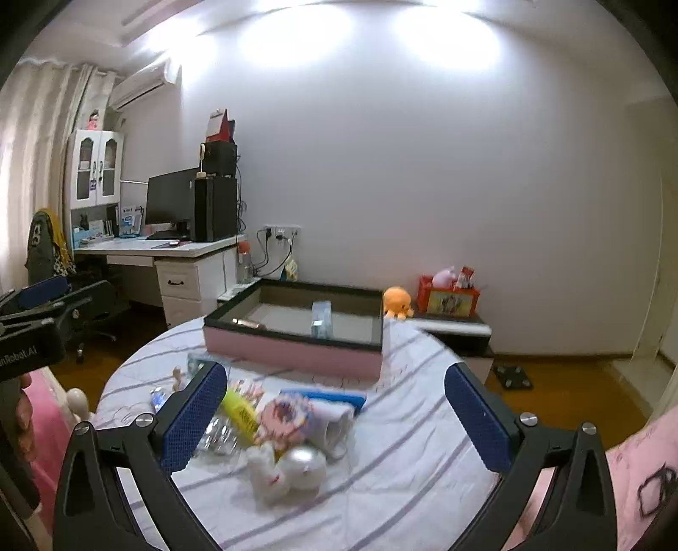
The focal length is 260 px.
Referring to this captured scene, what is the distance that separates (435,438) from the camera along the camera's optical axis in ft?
0.792

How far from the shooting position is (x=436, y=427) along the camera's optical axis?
259 mm

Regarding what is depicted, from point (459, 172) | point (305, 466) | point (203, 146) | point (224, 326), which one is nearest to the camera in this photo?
point (305, 466)

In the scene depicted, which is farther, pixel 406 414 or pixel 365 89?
pixel 365 89

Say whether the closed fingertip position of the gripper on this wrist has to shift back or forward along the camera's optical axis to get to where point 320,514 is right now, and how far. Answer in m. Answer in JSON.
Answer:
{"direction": "forward", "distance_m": 0.029}

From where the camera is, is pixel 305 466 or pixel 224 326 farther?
pixel 224 326

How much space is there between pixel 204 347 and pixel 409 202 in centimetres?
130.0

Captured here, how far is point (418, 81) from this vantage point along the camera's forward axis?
1.107m

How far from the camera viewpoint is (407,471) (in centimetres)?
20.2

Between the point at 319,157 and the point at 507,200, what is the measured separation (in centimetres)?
115.2

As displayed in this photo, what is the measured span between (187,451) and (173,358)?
35.7 cm

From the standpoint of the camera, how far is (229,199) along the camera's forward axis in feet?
4.480

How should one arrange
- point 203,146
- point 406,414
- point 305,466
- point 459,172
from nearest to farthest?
point 305,466 < point 406,414 < point 203,146 < point 459,172

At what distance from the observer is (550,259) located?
128.2 centimetres

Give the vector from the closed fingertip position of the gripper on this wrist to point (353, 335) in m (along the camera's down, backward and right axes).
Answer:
(0.043, -0.336, 0.034)

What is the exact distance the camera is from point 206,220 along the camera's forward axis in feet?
4.093

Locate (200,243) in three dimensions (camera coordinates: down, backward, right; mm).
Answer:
(-263, -1285, -727)

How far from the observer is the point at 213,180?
1198 mm

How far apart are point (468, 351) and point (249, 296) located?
111.8cm

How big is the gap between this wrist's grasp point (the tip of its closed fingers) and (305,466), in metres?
0.121

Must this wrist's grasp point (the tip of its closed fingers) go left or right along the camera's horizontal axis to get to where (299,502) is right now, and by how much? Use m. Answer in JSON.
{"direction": "left", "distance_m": 0.030}

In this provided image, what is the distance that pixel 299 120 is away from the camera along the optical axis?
130.5cm

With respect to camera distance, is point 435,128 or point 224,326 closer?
point 224,326

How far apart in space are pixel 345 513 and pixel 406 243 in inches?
55.74

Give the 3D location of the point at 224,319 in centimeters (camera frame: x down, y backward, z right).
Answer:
(5.0, -43.2, -19.2)

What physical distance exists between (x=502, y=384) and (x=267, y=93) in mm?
2343

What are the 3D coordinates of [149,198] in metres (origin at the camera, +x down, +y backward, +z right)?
(-0.669, -1.461, -1.332)
